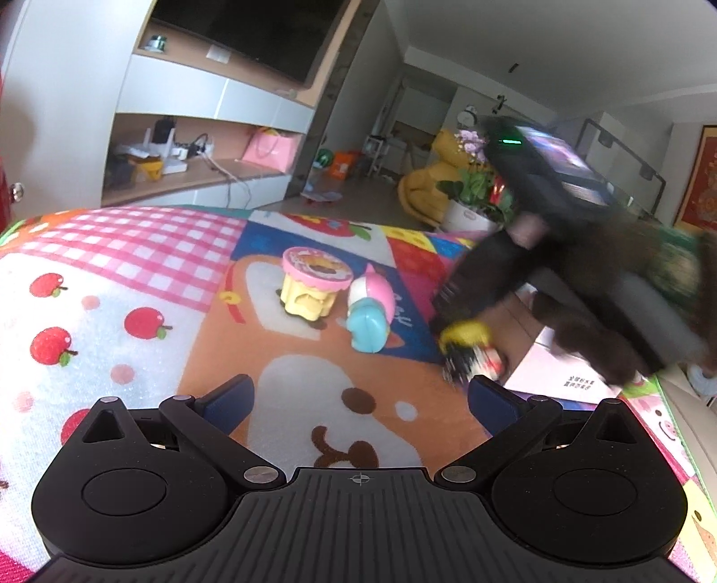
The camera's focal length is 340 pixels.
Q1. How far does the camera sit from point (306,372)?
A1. I'd say 20.5 centimeters.

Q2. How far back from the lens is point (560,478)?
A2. 5.2 centimeters from the camera.

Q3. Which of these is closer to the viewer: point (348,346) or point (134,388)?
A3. Point (134,388) is the nearer one.

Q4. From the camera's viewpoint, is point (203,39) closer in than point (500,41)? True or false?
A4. true

